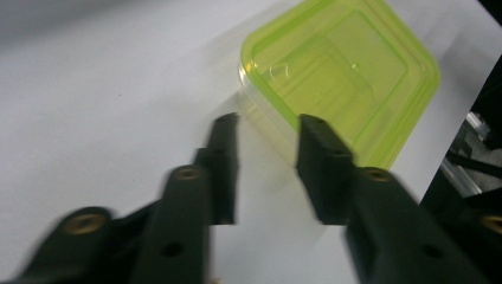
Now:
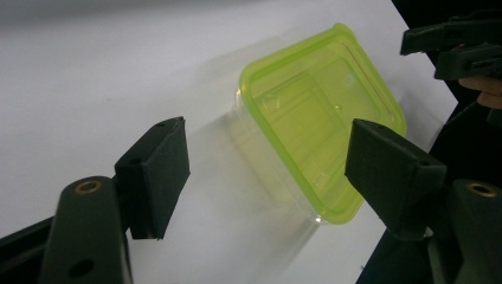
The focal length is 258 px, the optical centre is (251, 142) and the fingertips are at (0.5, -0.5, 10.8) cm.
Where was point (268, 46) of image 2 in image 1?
[273, 14]
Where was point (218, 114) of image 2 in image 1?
[229, 93]
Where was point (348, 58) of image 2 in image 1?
[363, 9]
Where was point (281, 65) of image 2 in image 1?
[285, 31]
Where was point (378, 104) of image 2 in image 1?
[403, 55]
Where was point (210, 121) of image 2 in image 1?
[222, 101]
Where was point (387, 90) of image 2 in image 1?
[413, 37]
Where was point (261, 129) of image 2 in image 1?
[272, 105]
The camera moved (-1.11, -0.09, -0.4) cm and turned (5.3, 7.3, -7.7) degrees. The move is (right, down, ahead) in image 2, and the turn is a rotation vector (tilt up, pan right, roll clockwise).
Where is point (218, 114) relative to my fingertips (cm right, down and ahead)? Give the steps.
Match in image 1: (229, 93)
Lens distortion: small
Without the rotation = (229, 93) rotated by (-5.3, -7.3, 7.7) degrees = (201, 112)
Parallax in x = 201 - 218 = -17 px
Pixels from centre = 201 - 251 = -50 px
Depth = (focal length · move right - pixels from centre · move ahead) / parallax = (258 · (-1.11) - (-50) · (-0.4)) / (-17) = (-286.38 - 20) / (-17) = -306.38 / (-17) = 18.0 cm
Right of the camera = (x - centre x) · depth / focal length = (218 - 251) · 18.0 / 258 = -2.3 cm
Down from the camera = (y - centre y) · depth / focal length = (114 - 142) · 18.0 / 258 = -2.0 cm
From the fingertips = (right, down, depth) - fingertips = (-2.3, -2.0, 18.0) - (0.5, -0.5, 10.8) = (-2.8, -1.5, 7.2) cm
If I closed now, would that point be between the fingertips? no
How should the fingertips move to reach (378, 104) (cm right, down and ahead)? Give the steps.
Match in image 1: (403, 55)
Lens distortion: small
Without the rotation = (403, 55) rotated by (-5.3, -7.3, 7.7) degrees = (367, 102)
Parallax in x = 367 - 378 = -11 px
Pixels from centre = 367 - 251 = 116 px
Depth = (focal length · move right - pixels from centre · move ahead) / parallax = (258 · (-1.11) - 116 · (-0.4)) / (-11) = (-286.38 - (-46.4)) / (-11) = -239.98 / (-11) = 21.8 cm
Right of the camera = (x - centre x) · depth / focal length = (378 - 251) · 21.8 / 258 = 10.7 cm
Down from the camera = (y - centre y) · depth / focal length = (104 - 142) · 21.8 / 258 = -3.2 cm
From the fingertips = (right, down, depth) - fingertips = (10.7, -3.2, 21.8) - (0.5, -0.5, 10.8) = (10.2, -2.7, 11.0) cm
If I closed now, would that point be between the fingertips? no
